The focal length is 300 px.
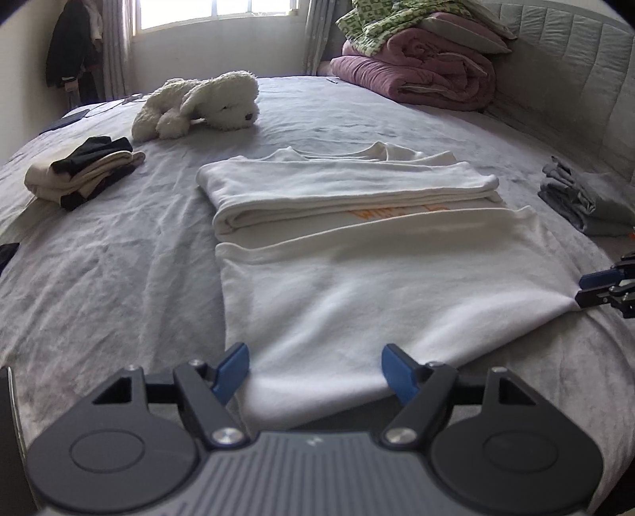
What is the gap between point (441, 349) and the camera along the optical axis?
16.3 cm

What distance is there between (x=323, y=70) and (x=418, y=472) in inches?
93.65

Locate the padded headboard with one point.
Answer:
(576, 79)

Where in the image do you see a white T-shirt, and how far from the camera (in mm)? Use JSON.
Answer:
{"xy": [357, 286], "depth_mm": 200}

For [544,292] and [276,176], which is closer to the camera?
[544,292]

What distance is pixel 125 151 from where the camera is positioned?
1.087ft

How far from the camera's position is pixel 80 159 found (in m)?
0.28

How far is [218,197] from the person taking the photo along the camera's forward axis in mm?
251

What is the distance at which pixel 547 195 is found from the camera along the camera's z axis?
1.227ft

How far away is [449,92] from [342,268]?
1037mm

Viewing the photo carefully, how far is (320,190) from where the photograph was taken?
0.938 ft

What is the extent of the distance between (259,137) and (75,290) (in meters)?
0.38

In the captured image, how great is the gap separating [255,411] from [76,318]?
0.16 metres

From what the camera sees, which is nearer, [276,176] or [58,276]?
[58,276]

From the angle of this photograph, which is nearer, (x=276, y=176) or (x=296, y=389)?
(x=296, y=389)

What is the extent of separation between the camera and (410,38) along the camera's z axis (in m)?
0.72

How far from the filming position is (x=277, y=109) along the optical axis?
627 mm

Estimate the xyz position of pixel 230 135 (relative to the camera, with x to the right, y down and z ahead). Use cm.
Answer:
(-14.6, -25.4, 46.4)

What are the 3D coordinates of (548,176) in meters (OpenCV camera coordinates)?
(0.401, -0.177, 0.367)
